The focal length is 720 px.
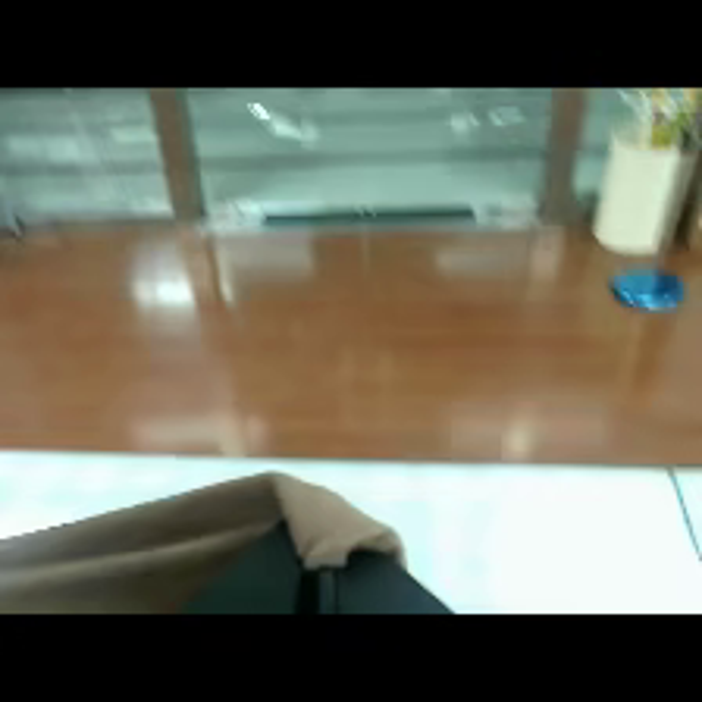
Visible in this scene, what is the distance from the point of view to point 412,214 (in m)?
1.415

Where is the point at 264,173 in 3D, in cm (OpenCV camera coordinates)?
(-7.8, -42.2, 139.8)

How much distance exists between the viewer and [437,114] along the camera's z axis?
128.4 cm

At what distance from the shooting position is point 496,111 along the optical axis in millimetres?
1270

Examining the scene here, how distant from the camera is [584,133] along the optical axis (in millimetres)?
1260

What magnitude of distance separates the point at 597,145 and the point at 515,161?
13.8cm

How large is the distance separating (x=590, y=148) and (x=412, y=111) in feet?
1.058

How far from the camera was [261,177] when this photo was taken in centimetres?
140.4

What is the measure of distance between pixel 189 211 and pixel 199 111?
0.665ft

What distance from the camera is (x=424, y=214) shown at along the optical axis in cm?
141.1

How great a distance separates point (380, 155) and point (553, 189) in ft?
1.069

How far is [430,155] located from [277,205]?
1.032ft

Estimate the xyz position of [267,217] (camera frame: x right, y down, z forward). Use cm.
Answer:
(-7.4, -35.1, 145.6)

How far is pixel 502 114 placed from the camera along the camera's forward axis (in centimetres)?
127.2

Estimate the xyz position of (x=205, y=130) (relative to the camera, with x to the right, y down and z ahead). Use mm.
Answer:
(-188, -493, 1359)

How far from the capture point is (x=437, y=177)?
1359mm

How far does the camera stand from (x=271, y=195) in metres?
1.425

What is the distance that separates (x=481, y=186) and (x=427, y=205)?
0.346 ft
